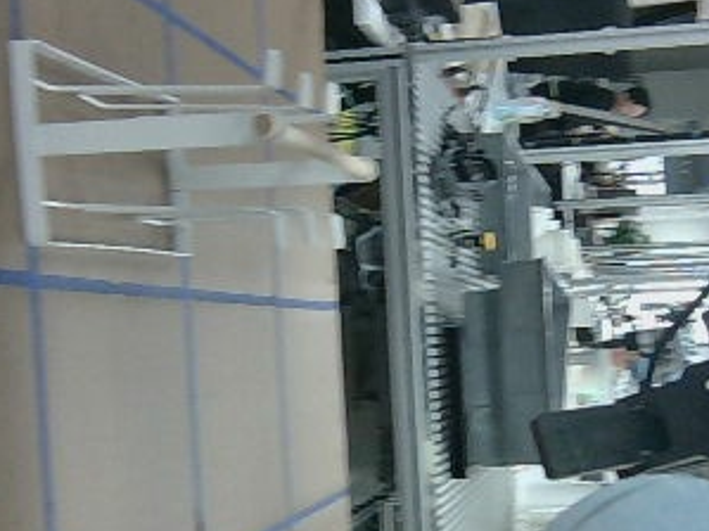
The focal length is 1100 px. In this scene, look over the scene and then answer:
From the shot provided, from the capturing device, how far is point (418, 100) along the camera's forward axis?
6.755 ft

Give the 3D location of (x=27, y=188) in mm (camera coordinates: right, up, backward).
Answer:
(-208, 48, -727)

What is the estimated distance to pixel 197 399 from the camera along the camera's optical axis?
965 millimetres

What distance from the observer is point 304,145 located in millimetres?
724

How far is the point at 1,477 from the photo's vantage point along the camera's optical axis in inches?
26.78

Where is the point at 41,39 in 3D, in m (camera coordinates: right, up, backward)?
(-0.206, 0.149, -0.765)

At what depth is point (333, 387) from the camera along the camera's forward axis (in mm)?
1357

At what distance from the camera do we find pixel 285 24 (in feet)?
4.203

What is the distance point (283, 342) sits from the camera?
1196mm

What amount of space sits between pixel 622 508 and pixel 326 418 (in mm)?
1151

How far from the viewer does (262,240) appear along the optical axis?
1152 mm

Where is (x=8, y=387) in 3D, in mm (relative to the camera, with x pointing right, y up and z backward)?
(-214, -76, -694)

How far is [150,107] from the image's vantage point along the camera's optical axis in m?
0.911
